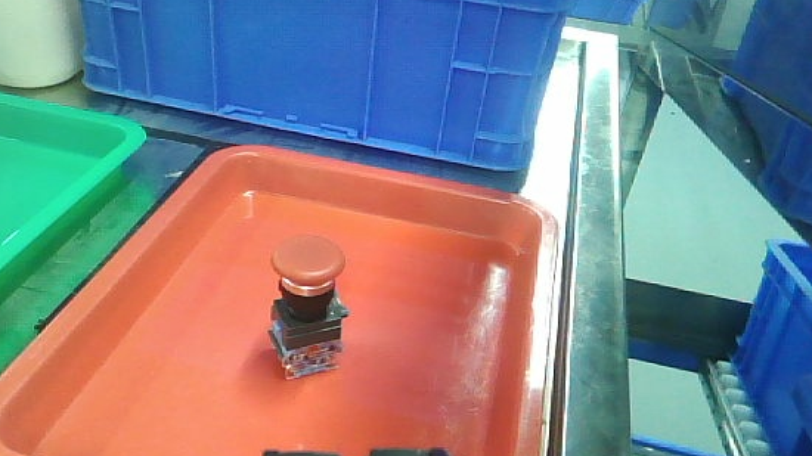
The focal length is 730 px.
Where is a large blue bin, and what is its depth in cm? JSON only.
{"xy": [415, 67], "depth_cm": 57.7}
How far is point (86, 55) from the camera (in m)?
0.655
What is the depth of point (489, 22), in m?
0.540
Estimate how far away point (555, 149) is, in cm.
64.2
